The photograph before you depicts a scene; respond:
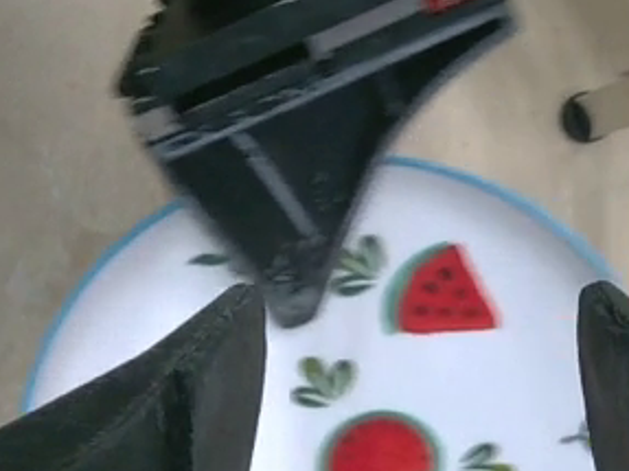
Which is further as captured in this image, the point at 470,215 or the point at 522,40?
the point at 522,40

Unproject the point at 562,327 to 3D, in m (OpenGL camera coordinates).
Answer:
(0.079, -0.029, -0.268)

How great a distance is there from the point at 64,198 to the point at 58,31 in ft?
0.208

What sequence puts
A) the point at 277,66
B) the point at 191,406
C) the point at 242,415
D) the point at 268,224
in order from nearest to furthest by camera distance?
1. the point at 191,406
2. the point at 242,415
3. the point at 277,66
4. the point at 268,224

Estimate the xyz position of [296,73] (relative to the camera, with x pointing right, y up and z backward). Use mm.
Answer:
(-4, 39, -206)

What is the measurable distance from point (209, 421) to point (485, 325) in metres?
0.168

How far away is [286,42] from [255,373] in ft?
0.274

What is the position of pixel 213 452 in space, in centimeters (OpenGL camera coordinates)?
(-1.3, -3.0, -12.1)

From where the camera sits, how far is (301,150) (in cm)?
23.0

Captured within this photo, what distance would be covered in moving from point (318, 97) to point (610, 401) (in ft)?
0.376

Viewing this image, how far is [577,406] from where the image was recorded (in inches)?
10.88

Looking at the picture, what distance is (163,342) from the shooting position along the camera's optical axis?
4.98 inches

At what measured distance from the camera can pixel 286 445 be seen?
288 mm

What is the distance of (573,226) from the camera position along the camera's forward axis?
0.373 meters

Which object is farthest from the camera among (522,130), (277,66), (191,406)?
(522,130)

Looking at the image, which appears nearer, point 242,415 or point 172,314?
point 242,415

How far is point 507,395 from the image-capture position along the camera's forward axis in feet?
0.917

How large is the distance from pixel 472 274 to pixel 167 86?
0.115m

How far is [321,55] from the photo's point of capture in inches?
7.98

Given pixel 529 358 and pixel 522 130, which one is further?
pixel 522 130

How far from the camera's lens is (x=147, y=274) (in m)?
0.260

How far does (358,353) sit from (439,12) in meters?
0.123

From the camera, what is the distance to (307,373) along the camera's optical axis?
0.282 m
